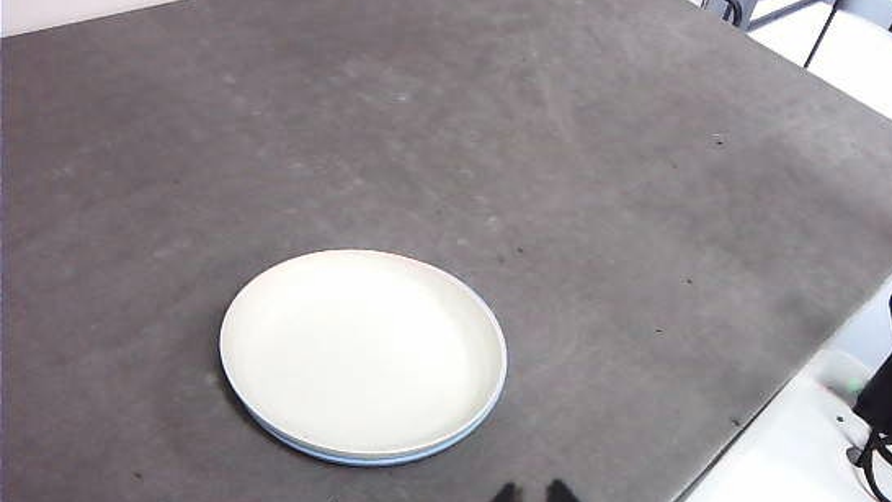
The true width of the white plate is 206 millimeters.
